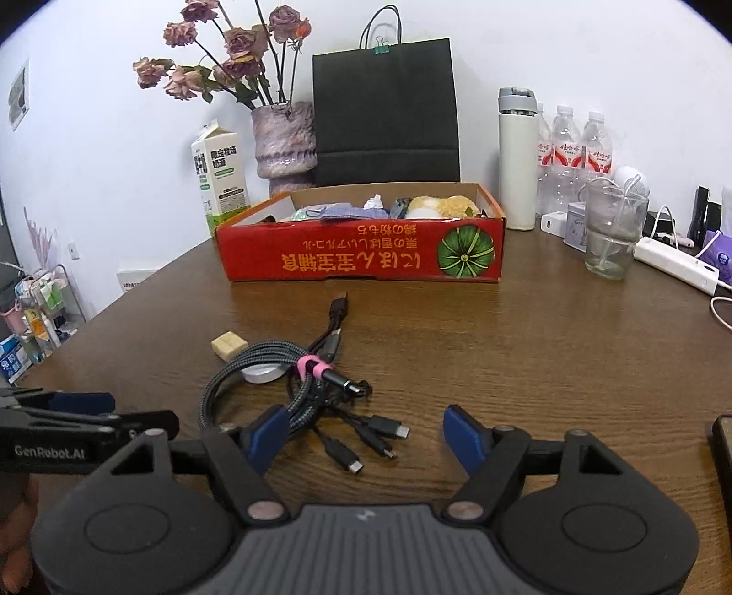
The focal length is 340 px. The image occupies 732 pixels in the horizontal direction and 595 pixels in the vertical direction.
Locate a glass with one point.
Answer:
(611, 229)

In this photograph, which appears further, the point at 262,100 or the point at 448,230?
the point at 262,100

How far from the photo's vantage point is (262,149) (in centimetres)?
55.7

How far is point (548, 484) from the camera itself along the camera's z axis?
5.35 inches

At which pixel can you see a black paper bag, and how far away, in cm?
(384, 110), 48.2 cm

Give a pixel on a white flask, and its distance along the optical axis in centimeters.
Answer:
(517, 160), 43.4 centimeters

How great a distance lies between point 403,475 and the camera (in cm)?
16.6

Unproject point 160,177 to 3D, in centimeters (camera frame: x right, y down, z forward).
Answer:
(-60.4, -44.3, 78.2)

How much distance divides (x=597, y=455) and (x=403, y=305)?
0.826 feet

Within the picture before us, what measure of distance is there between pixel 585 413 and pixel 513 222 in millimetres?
389

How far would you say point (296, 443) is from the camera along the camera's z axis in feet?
0.623

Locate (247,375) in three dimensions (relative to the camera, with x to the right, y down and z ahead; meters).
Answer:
(-0.086, 0.032, 0.229)

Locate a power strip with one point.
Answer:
[677, 263]

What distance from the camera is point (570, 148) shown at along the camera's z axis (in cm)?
46.6

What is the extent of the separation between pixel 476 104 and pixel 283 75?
14.22 inches

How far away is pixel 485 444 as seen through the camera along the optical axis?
96 mm

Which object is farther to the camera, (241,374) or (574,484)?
(241,374)

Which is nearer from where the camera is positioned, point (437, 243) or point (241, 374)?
point (241, 374)

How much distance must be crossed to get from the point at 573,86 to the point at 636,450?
0.639 metres

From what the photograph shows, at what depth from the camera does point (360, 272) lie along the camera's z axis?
0.360 metres

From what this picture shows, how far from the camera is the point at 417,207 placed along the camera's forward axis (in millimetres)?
429
